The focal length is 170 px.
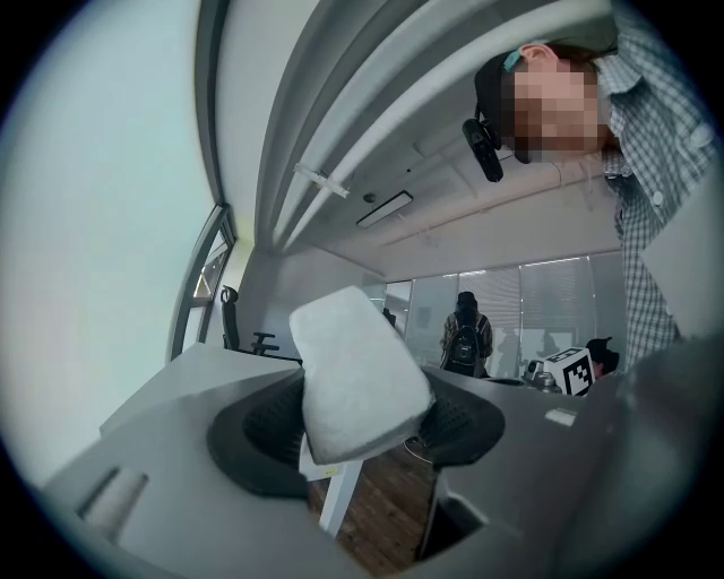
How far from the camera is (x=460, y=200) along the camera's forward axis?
2.637 metres

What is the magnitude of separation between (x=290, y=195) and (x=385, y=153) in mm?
1609

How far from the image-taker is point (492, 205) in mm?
2485

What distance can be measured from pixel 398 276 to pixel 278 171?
3.659 m

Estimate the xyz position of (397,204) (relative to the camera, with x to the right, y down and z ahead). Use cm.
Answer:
(51.8, -121.6, 229.2)

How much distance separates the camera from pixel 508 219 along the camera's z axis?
2.324 m

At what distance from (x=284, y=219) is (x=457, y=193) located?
9.132ft

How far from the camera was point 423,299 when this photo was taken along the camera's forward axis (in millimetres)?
3591

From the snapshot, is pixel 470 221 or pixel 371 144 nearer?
pixel 371 144

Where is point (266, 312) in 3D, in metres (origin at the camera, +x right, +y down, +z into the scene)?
(-1.808, 0.467, 2.979)

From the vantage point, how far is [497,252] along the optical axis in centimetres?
244.2

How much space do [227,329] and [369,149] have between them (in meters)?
1.740

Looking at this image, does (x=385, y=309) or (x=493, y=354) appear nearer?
(x=493, y=354)

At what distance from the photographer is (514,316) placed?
2046 mm

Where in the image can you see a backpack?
[465,335]

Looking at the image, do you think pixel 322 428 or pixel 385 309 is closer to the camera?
pixel 322 428

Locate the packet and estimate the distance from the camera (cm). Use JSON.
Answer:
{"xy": [355, 380], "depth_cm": 7.7}

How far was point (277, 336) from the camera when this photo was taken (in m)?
3.057

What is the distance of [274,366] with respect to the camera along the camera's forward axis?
790 mm
